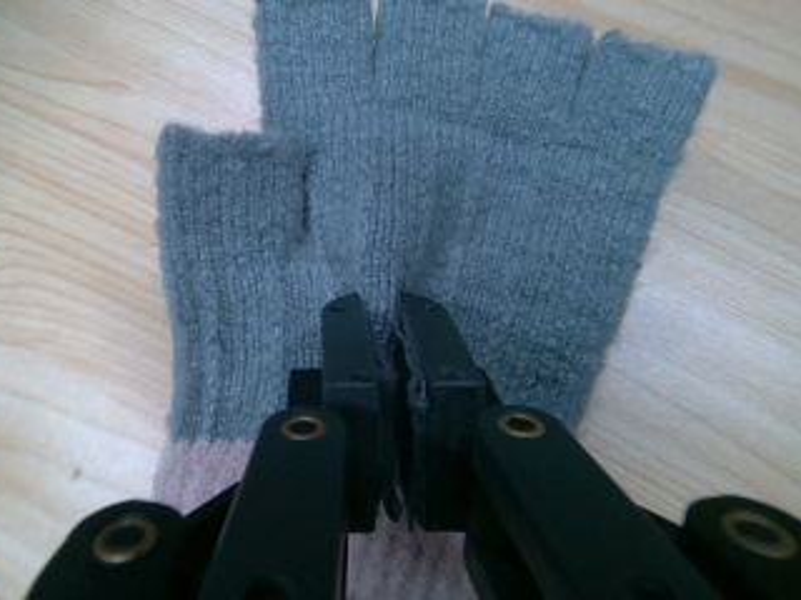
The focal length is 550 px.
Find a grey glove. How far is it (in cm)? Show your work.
Location: (456, 211)
Opposite edges: (161, 255), (642, 255)
Size in the image = 642 - 161 = 481 px
Physical size ~ 12.5 cm
Depth = focal length * physical size / size in the image = 550 * 12.5 / 481 = 14.3 cm
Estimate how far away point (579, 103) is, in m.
0.15
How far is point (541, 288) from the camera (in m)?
0.14
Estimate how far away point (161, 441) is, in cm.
17.2
